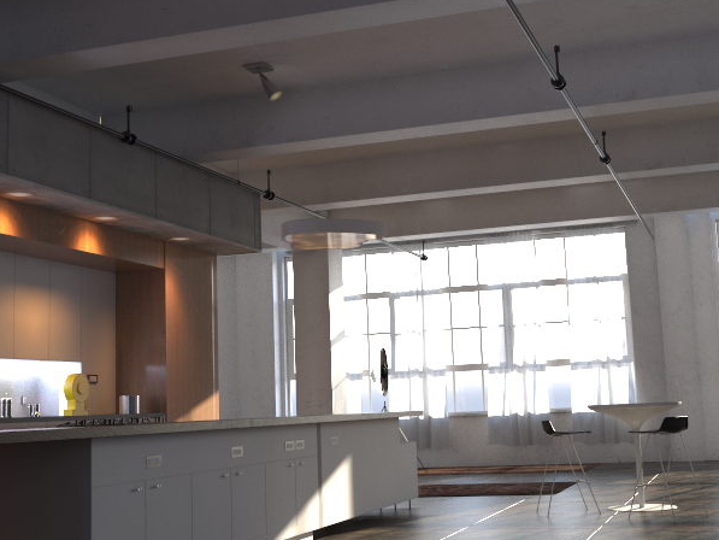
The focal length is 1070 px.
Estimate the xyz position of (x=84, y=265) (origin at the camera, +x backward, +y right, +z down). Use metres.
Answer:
(-10.12, -2.57, -0.04)

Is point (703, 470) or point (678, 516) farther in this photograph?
point (703, 470)

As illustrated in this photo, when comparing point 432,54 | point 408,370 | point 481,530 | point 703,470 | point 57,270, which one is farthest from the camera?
point 408,370

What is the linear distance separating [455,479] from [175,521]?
8.87m

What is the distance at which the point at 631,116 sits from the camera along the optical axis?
11.2 m

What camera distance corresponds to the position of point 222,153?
10.2 meters

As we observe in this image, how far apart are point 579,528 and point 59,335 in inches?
192

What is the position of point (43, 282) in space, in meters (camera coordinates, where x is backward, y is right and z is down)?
(-9.61, -2.80, 0.11)

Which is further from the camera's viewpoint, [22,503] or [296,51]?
[296,51]

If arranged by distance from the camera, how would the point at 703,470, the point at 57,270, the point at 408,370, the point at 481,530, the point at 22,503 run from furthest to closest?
the point at 408,370
the point at 703,470
the point at 57,270
the point at 481,530
the point at 22,503

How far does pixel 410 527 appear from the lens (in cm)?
898

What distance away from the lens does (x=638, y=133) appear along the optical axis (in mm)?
11673

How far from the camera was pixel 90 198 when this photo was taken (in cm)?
854

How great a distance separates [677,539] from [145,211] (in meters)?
5.09

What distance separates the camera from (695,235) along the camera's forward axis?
16.7 meters

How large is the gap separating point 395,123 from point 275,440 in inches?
131

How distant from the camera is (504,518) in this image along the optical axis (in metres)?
9.29

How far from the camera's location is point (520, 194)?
15.0m

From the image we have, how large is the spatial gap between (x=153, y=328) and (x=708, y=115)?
6220 mm

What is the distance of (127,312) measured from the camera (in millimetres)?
10609

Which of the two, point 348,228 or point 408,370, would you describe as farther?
point 408,370

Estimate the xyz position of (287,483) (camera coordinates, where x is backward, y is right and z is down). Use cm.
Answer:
(-773, -51, 154)

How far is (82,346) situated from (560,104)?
16.1 ft
